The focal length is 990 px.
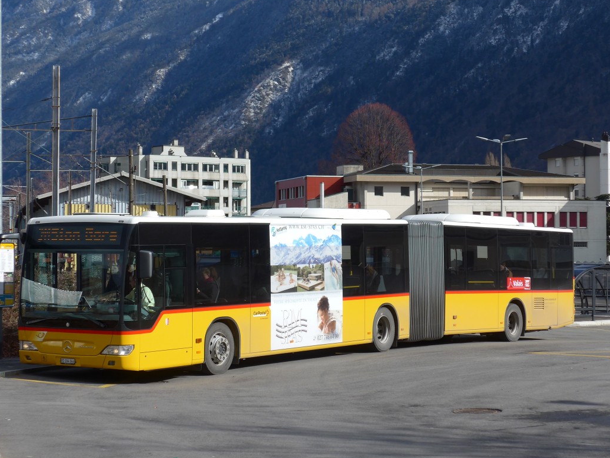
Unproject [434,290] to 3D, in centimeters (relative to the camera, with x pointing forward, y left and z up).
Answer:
(2277, -298, -141)

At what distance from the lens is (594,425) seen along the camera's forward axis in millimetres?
11630

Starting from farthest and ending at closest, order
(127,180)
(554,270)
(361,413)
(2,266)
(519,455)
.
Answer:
(127,180) → (554,270) → (2,266) → (361,413) → (519,455)

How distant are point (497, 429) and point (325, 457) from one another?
107 inches

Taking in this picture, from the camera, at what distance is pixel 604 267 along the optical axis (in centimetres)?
3710

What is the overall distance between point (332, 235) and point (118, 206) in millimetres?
57101

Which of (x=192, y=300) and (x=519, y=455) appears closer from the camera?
(x=519, y=455)

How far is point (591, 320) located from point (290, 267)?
21.7 m

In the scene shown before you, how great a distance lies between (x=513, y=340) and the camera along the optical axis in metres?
25.3

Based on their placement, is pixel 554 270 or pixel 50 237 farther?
pixel 554 270

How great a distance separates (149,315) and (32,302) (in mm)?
2094

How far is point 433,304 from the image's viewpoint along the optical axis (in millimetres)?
22761

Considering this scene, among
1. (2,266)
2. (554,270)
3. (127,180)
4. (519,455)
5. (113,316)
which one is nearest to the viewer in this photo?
(519,455)

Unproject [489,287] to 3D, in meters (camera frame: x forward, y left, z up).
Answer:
(24.37, -4.52, -1.43)

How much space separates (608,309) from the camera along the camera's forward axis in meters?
40.8

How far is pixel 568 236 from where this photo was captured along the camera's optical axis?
1089 inches

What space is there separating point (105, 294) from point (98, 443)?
5.61m

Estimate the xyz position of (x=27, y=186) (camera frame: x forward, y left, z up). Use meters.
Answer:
(45.76, 12.91, 1.97)

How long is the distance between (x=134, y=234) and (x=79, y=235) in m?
1.06

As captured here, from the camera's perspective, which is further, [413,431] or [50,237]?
[50,237]

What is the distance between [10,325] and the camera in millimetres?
21700

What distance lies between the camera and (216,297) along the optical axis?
17.1m

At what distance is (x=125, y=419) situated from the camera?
39.6ft
